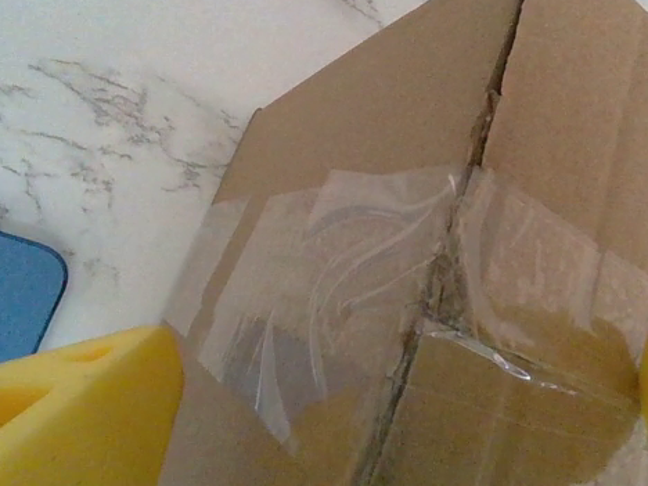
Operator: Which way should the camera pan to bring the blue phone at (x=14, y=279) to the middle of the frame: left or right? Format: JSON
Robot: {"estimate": "left"}
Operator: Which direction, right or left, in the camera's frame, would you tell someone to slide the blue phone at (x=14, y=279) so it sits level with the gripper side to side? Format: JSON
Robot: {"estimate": "right"}
